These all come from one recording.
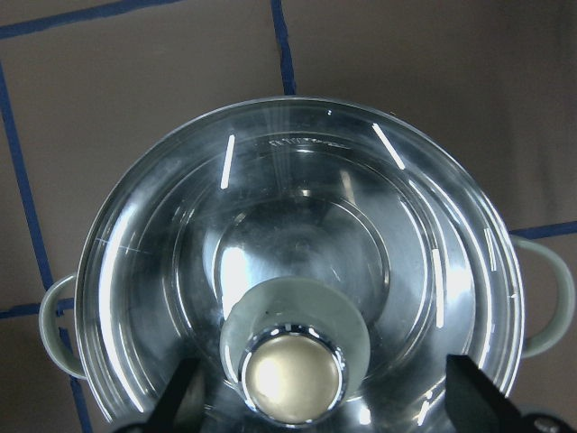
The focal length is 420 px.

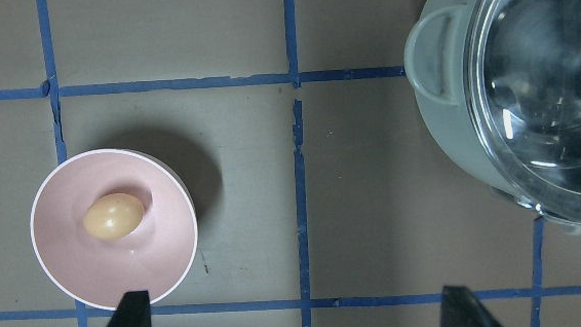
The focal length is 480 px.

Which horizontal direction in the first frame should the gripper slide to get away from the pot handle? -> Right.
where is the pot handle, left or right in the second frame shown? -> Right.
